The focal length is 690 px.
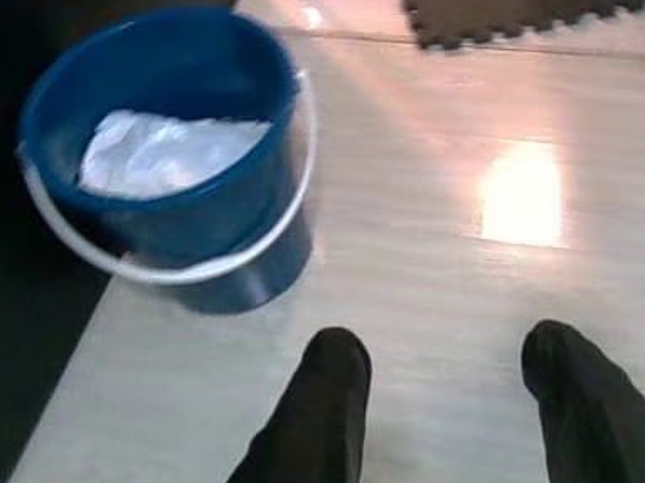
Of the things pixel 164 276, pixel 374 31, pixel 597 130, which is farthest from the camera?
pixel 374 31

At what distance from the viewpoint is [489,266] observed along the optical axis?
846 mm

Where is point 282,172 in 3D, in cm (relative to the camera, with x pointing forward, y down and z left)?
(73.0, -7.3, 4.1)

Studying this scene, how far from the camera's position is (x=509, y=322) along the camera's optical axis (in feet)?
2.629

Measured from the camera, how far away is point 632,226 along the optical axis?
837mm

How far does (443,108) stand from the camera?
100.6 centimetres

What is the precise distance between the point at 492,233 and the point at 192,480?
0.466 metres

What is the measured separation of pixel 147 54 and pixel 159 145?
10.8 centimetres

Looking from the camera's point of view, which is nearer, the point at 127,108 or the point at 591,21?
the point at 127,108

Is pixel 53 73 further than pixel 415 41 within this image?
No

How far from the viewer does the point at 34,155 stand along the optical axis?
711 mm

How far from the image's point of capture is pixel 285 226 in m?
0.766

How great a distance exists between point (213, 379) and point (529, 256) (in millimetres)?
417

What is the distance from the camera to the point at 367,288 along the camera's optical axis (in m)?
0.864

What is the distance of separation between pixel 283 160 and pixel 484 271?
29.6cm

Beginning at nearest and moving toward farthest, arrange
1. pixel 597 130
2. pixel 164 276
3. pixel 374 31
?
pixel 164 276
pixel 597 130
pixel 374 31

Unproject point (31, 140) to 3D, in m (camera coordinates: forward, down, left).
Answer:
(0.719, -0.101, 0.289)

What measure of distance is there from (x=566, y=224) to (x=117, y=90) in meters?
0.579

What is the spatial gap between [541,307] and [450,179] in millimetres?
226

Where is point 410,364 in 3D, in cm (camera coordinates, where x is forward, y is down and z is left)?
(79.8, 14.4, -10.3)

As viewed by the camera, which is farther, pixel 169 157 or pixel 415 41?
pixel 415 41

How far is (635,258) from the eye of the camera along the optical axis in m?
0.812

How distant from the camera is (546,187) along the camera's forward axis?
0.894 meters
